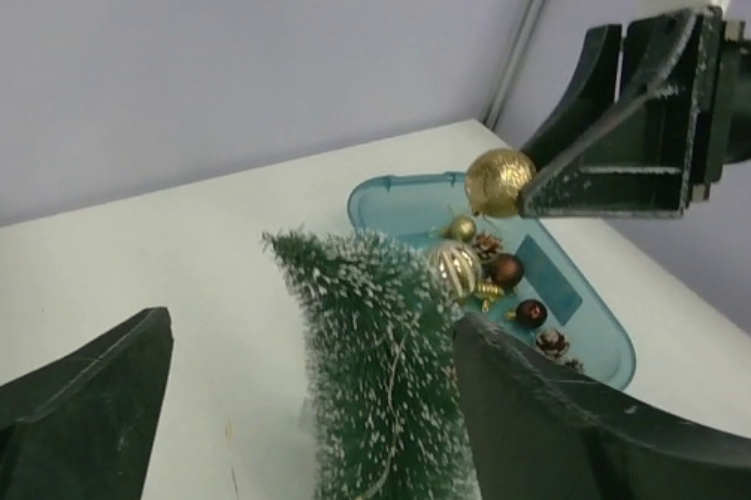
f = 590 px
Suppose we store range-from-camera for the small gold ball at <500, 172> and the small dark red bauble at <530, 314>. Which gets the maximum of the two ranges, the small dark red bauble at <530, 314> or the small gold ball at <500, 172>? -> The small dark red bauble
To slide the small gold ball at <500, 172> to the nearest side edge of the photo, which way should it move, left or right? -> Right
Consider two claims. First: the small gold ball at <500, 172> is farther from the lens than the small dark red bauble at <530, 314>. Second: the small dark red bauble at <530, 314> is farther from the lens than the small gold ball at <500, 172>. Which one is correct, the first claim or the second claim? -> The second claim
